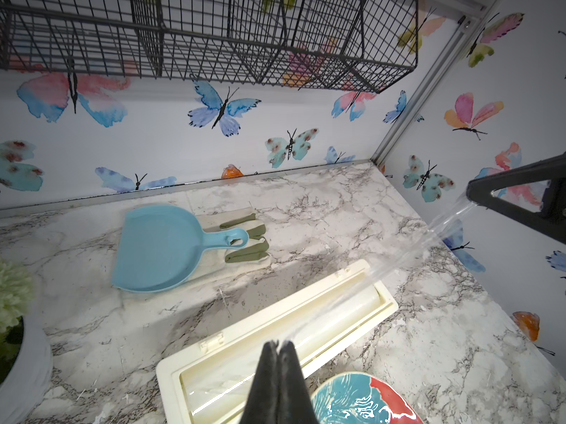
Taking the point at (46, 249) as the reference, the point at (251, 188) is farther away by two hundred nineteen millimetres.
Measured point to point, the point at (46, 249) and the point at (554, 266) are nine hundred eighty-two millimetres apart.
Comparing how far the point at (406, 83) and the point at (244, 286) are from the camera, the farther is the point at (406, 83).
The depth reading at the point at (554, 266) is five hundred forty-nine millimetres.
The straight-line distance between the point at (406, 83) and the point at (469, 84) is one hundred forty-six millimetres.
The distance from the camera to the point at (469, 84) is six hundred twenty-four millimetres.
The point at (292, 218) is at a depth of five hundred forty-six millimetres.
